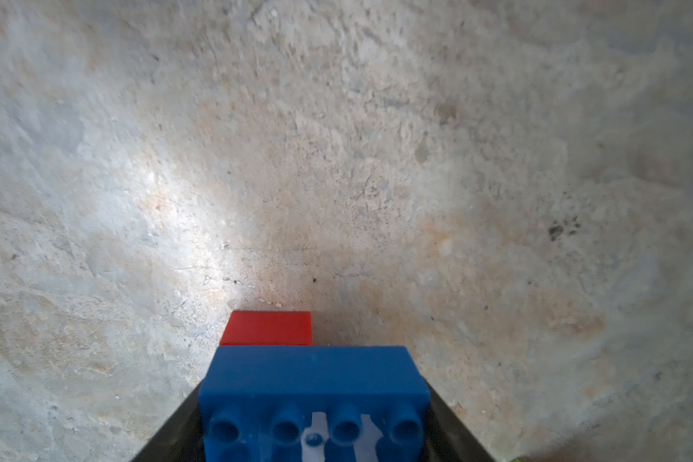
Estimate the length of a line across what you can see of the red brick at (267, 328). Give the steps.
Physical size ≈ 3.2 cm
Endpoints: (225, 328), (312, 328)
Size in the image = 312 − 225 = 87 px
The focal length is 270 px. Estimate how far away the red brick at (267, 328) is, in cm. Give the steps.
Distance from the camera = focal length × physical size ÷ size in the image = 270 × 3.2 ÷ 87 = 9.9 cm
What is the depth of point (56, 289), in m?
0.11
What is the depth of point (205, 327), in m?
0.11
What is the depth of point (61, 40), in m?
0.09
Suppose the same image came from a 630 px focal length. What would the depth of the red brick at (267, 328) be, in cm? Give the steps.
Distance from the camera = focal length × physical size ÷ size in the image = 630 × 3.2 ÷ 87 = 23.2 cm
